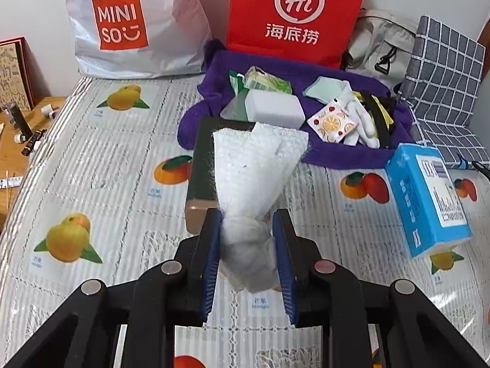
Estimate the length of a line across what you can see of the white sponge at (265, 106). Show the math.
Real size ≈ 8.7 cm
Edges: (245, 103), (303, 113)
Size in the image = sqrt((303 - 245)^2 + (113 - 103)^2) = 59 px
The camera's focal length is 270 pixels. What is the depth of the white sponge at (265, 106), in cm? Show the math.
Depth = focal length * real size / size in the image = 270 * 8.7 / 59 = 39.8 cm
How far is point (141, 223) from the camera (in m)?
0.273
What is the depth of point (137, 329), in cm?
5.0
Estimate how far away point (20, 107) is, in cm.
56.1
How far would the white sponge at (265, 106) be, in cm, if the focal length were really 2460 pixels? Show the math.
Depth = focal length * real size / size in the image = 2460 * 8.7 / 59 = 362.7 cm
